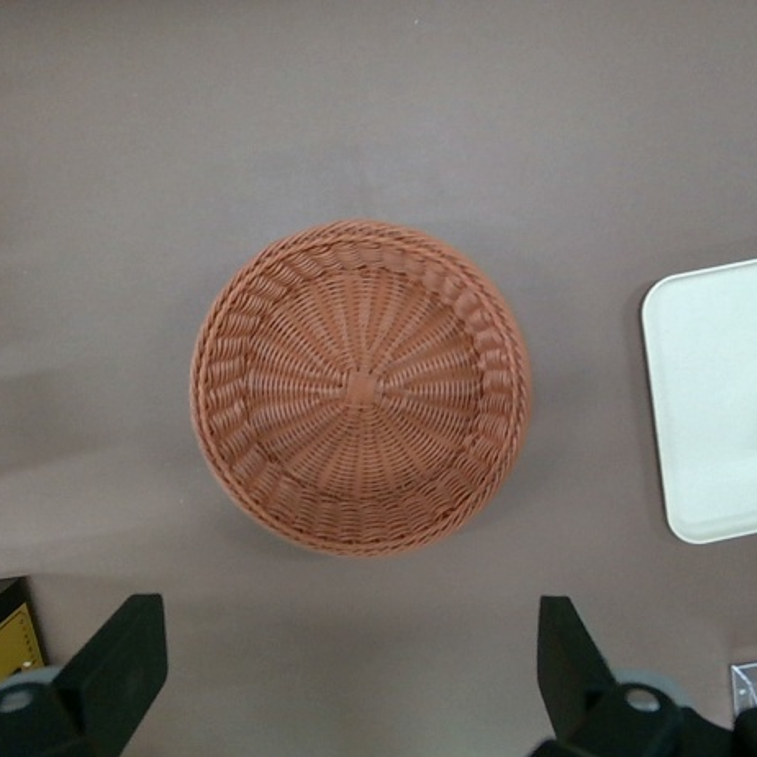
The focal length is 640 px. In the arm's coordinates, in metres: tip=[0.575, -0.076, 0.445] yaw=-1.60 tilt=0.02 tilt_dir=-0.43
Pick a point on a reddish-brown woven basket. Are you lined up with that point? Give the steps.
Reddish-brown woven basket: at (361, 385)
Going straight down, the gripper lands at: (384, 390)
Offset right in the image ≈ -0.021 m
Offset up in the image ≈ 0.005 m
Image right, in the arm's axes = (cos(yaw), sin(yaw)) = (cos(-1.60), sin(-1.60)) = (-0.029, -1.000)
Image up, in the arm's axes = (-sin(yaw), cos(yaw)) = (1.000, -0.029)
Move = offset right * image right + offset up * image up = -0.021 * (-0.029, -1.000) + 0.005 * (1.000, -0.029) = (0.006, 0.021) m
Goal = tip + move = (0.575, -0.076) + (0.006, 0.021) = (0.581, -0.055) m
Length of the move = sqrt(0.006^2 + 0.021^2) = 0.022 m
Lined up (within 0.02 m)? 0.022 >= 0.02, so no
